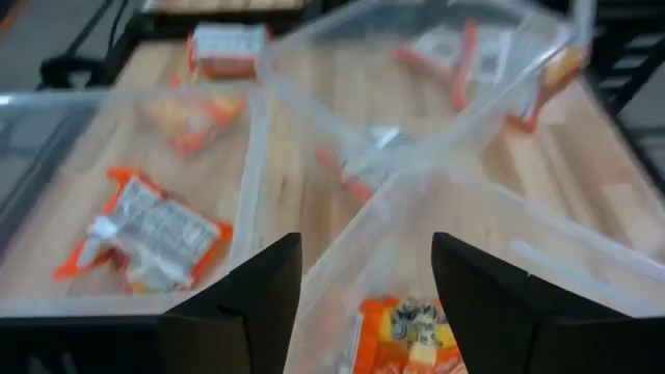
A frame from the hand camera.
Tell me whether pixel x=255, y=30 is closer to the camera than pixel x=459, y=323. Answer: no
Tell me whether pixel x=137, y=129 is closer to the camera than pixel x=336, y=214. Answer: no
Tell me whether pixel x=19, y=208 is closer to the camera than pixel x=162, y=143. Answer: yes
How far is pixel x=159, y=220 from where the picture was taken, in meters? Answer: Roughly 0.333 metres from the viewpoint.
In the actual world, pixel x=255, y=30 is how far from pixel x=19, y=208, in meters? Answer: Approximately 0.394 metres.
